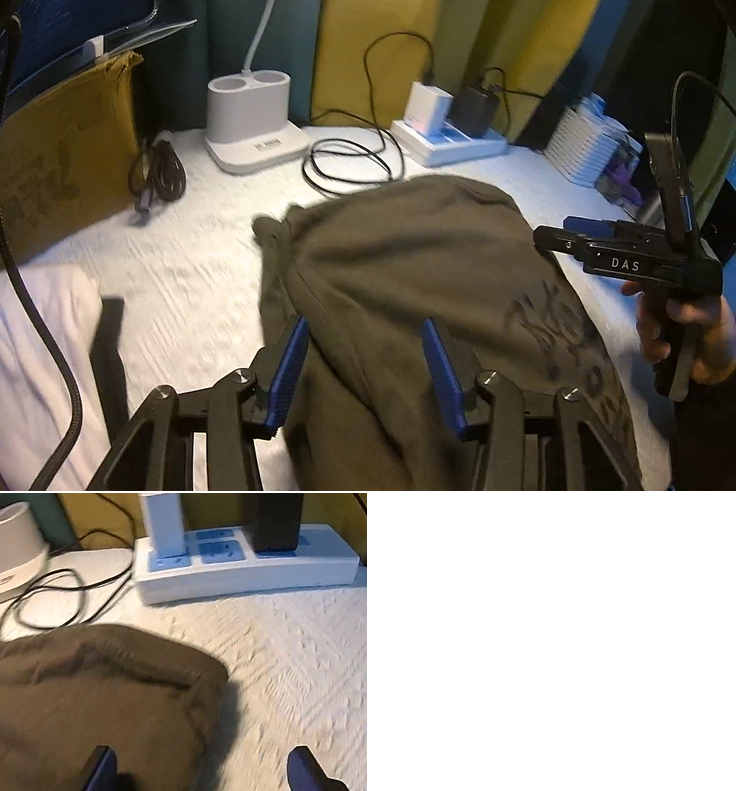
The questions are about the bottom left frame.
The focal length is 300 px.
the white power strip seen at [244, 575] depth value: 22.2 cm.
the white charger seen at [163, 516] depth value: 20.9 cm.
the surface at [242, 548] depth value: 23.3 cm.
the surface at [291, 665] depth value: 18.1 cm.
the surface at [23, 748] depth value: 13.3 cm.
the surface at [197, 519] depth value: 26.3 cm.
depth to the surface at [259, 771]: 13.9 cm.
